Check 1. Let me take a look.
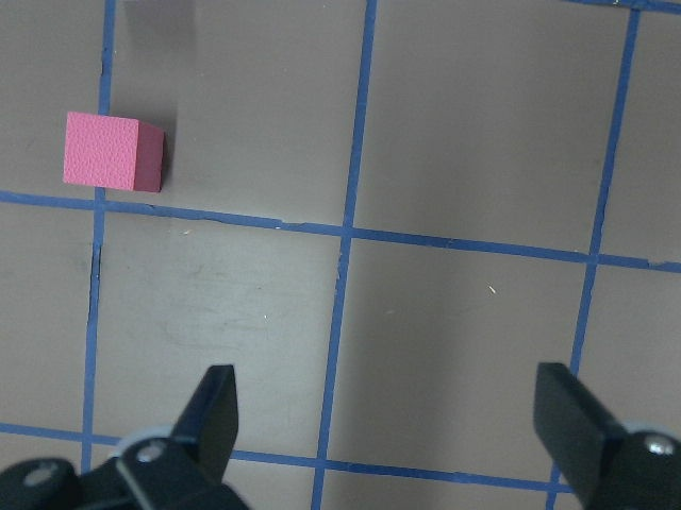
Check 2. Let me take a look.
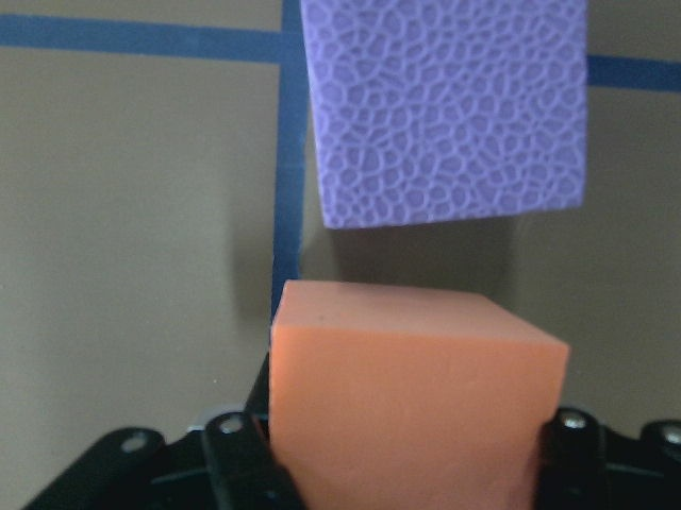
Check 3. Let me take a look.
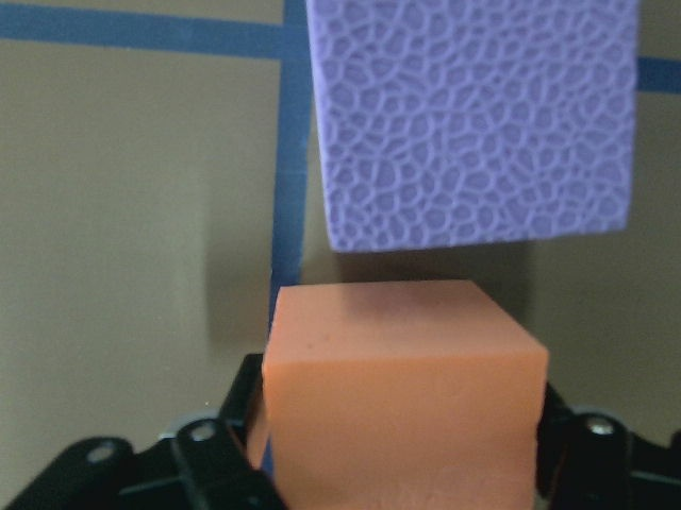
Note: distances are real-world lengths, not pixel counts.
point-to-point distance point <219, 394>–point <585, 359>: 124 mm
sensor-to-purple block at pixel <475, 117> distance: 91 mm
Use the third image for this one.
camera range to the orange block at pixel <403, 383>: 111 mm
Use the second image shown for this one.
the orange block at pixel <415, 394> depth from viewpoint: 111 mm
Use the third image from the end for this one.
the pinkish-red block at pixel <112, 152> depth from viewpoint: 404 mm
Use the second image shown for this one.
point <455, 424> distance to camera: 112 mm
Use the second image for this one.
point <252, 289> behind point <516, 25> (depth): 76 mm
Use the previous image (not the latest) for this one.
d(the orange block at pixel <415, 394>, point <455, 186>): 47 mm
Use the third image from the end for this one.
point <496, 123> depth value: 466 mm
